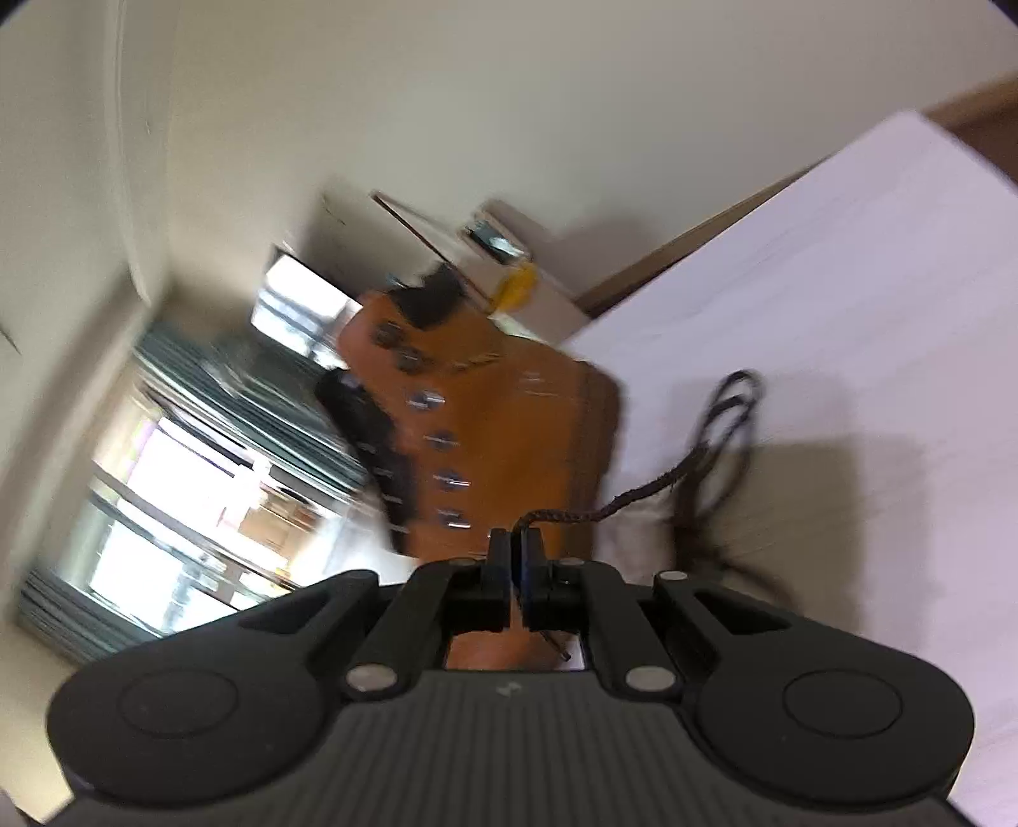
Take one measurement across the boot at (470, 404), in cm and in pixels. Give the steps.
Actual span ≈ 14.0 cm
Endpoints: (360, 460), (567, 357)
Span in pixels = √((567 - 360)² + (460 - 357)²) = 231 px
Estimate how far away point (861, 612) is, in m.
0.110
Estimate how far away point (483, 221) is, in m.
1.698
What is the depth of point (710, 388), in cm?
22.8
